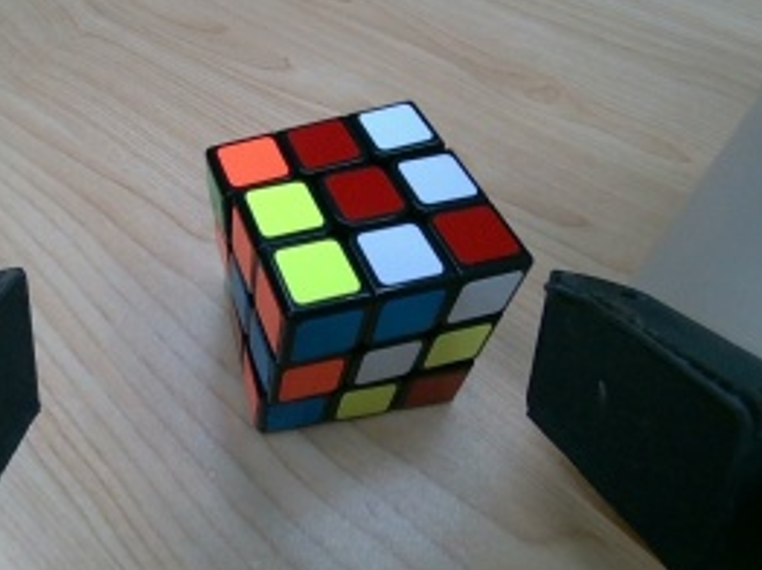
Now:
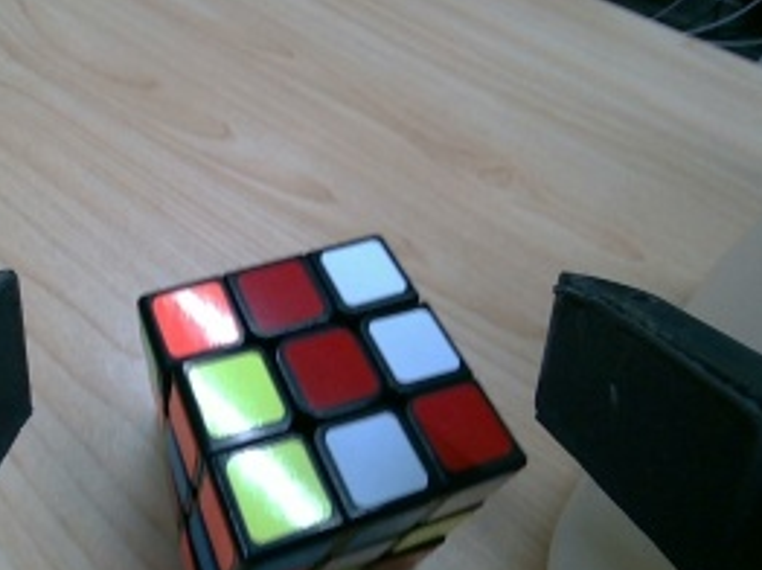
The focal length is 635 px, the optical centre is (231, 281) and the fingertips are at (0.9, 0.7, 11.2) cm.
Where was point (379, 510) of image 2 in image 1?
[401, 289]
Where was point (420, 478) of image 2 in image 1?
[437, 267]
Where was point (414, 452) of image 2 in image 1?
[433, 251]
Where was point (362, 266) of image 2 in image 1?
[394, 122]
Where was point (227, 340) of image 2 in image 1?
[278, 175]
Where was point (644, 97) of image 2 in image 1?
[703, 20]
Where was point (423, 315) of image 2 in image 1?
[447, 158]
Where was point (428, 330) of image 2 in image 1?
[451, 168]
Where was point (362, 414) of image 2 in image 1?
[389, 224]
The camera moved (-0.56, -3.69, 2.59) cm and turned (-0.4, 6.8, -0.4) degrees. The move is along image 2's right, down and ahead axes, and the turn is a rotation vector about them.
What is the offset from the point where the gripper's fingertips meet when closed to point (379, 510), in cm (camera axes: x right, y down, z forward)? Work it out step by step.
Match in image 1: (401, 289)
Lens distortion: small
With the camera's turn undone = (401, 289) rotated by (0.4, -6.8, 0.4) degrees = (322, 285)
Disparity in y = 285 - 510 = -225 px
Pixels from centre = 285 - 281 = 4 px
Depth = (focal length · move down - pixels from centre · move ahead) / disparity = (635 · (-3.69) - 4 · 2.59) / (-225) = (-2343.15 - 10.36) / (-225) = -2353.51 / (-225) = 10.5 cm
Right of the camera = (x - centre x) · depth / focal length = (379 - 231) · 10.5 / 635 = 2.4 cm
Down from the camera = (y - centre y) · depth / focal length = (510 - 281) · 10.5 / 635 = 3.8 cm
Offset = (right, down, depth) - fingertips = (2.4, 3.8, 10.5) - (0.9, 0.7, 11.2) = (1.5, 3.1, -0.7) cm
If I closed now, would that point be between the fingertips? no
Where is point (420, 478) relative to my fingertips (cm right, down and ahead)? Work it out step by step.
Match in image 1: (437, 267)
Lens distortion: small
With the camera's turn undone = (437, 267) rotated by (0.4, -6.8, 0.4) degrees = (357, 264)
Disparity in y = 264 - 478 = -214 px
Pixels from centre = 264 - 281 = -17 px
Depth = (focal length · move down - pixels from centre · move ahead) / disparity = (635 · (-3.69) - (-17) · 2.59) / (-214) = (-2343.15 - (-44.03)) / (-214) = -2299.12 / (-214) = 10.7 cm
Right of the camera = (x - centre x) · depth / focal length = (420 - 231) · 10.7 / 635 = 3.2 cm
Down from the camera = (y - centre y) · depth / focal length = (478 - 281) · 10.7 / 635 = 3.3 cm
Offset = (right, down, depth) - fingertips = (3.2, 3.3, 10.7) - (0.9, 0.7, 11.2) = (2.3, 2.6, -0.5) cm
If I closed now, would that point be between the fingertips? no
